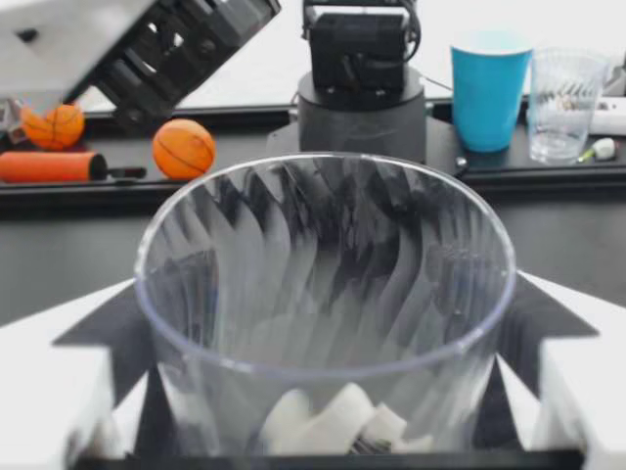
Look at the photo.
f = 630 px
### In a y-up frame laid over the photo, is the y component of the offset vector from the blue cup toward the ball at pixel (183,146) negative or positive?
negative

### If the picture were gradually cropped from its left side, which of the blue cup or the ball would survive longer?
the blue cup

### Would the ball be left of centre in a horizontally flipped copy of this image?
no

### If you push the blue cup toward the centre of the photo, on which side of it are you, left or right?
right

